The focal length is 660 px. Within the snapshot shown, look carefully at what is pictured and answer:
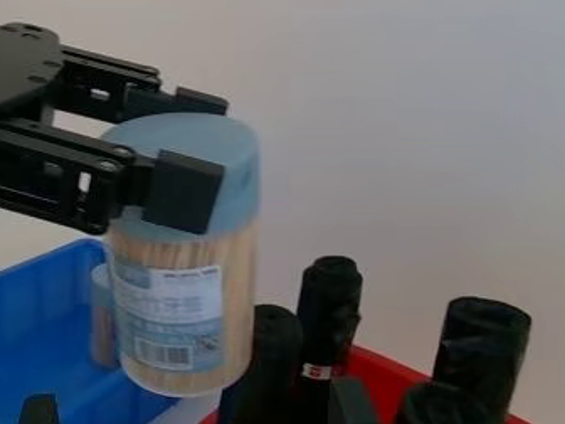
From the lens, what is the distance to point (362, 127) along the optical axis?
573 millimetres

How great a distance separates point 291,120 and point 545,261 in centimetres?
23.5

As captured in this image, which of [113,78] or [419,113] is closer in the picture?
[113,78]

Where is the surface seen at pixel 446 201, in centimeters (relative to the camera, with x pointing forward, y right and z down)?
(55.3, 12.8, -0.9)

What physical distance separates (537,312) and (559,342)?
2.7 cm

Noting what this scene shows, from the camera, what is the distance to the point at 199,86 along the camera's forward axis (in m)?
0.647

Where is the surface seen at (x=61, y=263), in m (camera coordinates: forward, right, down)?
(0.584, -0.202, 0.047)

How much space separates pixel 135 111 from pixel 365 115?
37.6 cm

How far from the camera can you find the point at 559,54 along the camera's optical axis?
1.586 ft

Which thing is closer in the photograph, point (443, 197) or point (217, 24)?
point (443, 197)

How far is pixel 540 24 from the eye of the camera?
0.484m

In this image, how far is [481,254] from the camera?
551mm

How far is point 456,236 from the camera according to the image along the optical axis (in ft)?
1.830

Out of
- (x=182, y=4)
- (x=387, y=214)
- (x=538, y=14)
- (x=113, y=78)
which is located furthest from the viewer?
(x=182, y=4)

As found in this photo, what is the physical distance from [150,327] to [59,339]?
417 millimetres

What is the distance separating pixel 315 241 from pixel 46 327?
0.856 feet

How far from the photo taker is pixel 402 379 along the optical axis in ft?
1.645

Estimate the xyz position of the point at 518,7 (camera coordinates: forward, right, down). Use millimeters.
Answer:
(487, 162, -143)

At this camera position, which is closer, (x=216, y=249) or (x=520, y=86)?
(x=216, y=249)

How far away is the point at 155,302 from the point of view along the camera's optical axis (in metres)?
0.194

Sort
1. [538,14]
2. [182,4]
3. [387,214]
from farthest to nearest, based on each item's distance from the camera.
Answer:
[182,4], [387,214], [538,14]

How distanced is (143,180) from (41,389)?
1.360 ft

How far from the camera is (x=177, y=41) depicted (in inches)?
25.43
